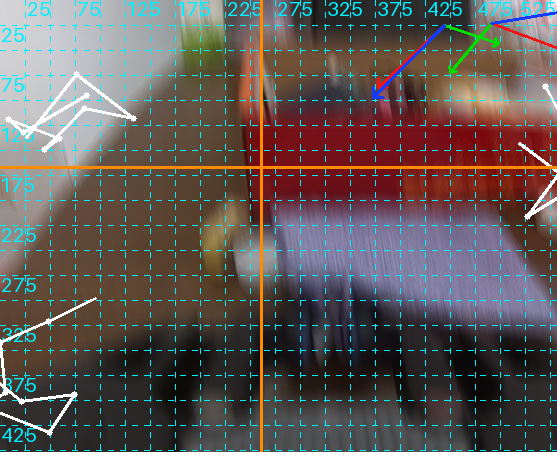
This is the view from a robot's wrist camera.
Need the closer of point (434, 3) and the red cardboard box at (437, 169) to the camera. the red cardboard box at (437, 169)
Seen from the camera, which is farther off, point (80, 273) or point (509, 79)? point (509, 79)
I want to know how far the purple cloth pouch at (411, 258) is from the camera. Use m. 0.174 meters
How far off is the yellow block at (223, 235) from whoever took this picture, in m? 0.195 meters
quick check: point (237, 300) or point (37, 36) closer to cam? point (237, 300)
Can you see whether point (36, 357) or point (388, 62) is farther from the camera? point (388, 62)
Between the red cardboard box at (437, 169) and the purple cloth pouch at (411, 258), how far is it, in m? 0.065 meters
